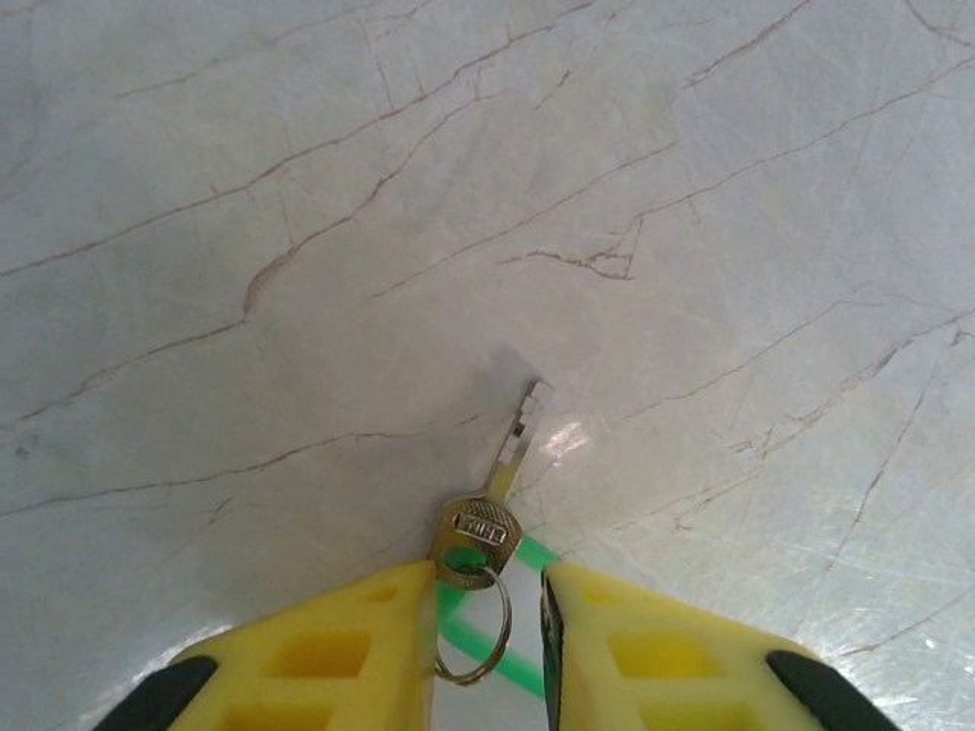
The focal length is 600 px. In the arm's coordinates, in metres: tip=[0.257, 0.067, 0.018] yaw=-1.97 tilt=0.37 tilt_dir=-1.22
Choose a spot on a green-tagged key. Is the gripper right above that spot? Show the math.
Green-tagged key: pixel (482, 529)
Going straight down, the gripper lands at: (481, 577)
Offset right in the image ≈ 0.001 m
Offset up in the image ≈ 0.009 m
Image right, in the arm's axes = (cos(yaw), sin(yaw)) = (cos(-1.97), sin(-1.97)) = (-0.389, -0.921)
Image up, in the arm's axes = (-sin(yaw), cos(yaw)) = (0.921, -0.389)
Move = offset right × image right + offset up × image up = 0.001 × (-0.389, -0.921) + 0.009 × (0.921, -0.389) = (0.008, -0.004) m
Goal = tip + move = (0.257, 0.067) + (0.008, -0.004) = (0.265, 0.063) m
Distance to move = √(0.008² + (-0.004)²) = 0.009 m
Lined up (within 0.02 m)? 0.009 < 0.02, so yes
